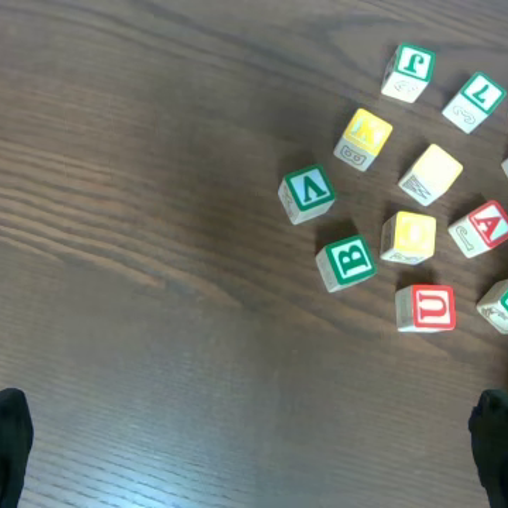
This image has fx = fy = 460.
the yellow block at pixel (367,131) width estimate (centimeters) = 3.0
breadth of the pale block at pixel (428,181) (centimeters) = 4.1
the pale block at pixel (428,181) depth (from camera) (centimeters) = 34.2
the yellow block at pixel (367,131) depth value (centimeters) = 34.7
